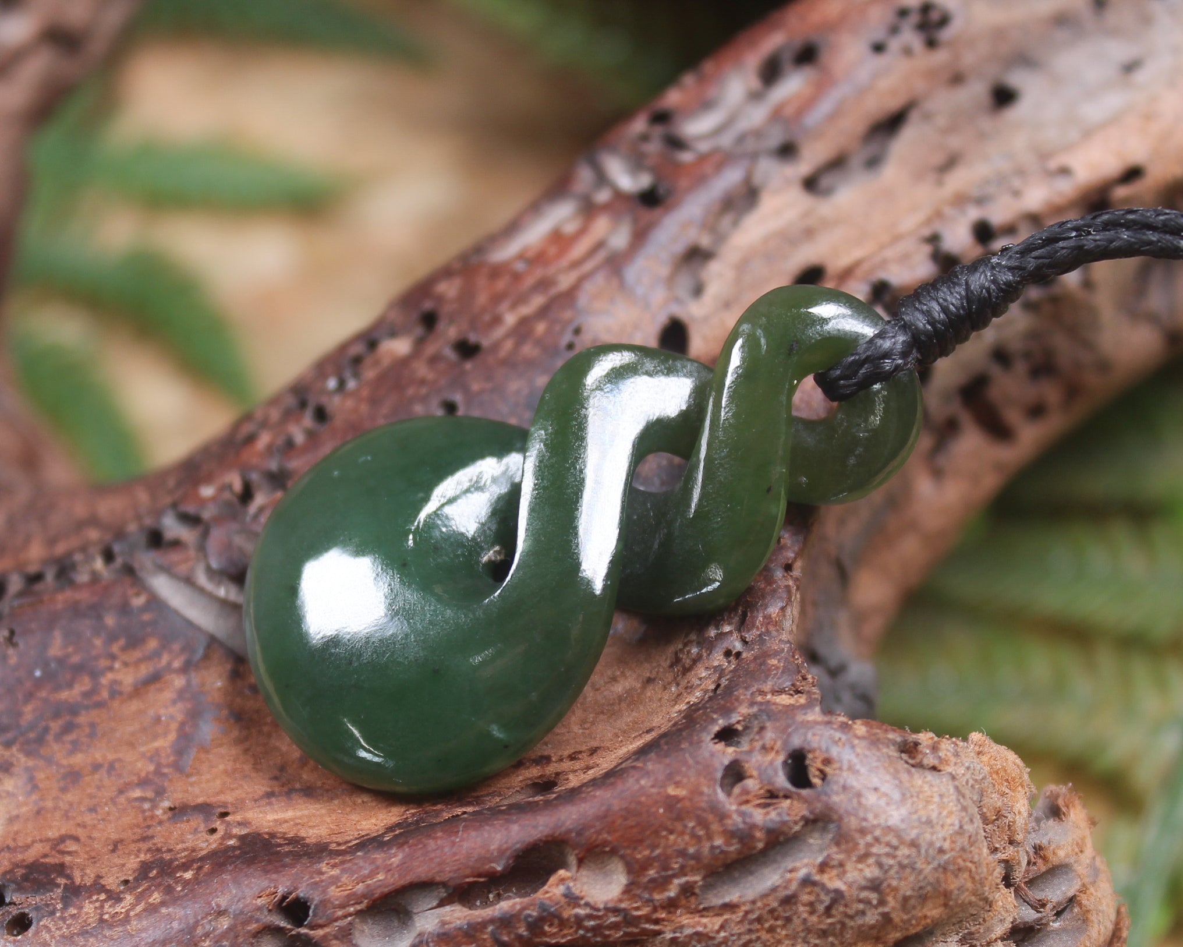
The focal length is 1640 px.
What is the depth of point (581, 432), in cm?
9.9
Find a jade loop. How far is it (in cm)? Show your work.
Pixel: (543, 537)
Endpoints: (264, 694), (912, 372)
Span in pixels = sqrt((912 - 264)**2 + (694 - 372)**2) = 724 px
Physical span ~ 4.4 cm
Distance = focal length * physical span / span in pixels = 1640 * 4.4 / 724 = 10.0 cm
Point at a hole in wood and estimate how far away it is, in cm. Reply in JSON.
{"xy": [765, 866], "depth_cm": 9.3}
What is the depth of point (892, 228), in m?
0.121
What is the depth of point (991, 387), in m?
0.130
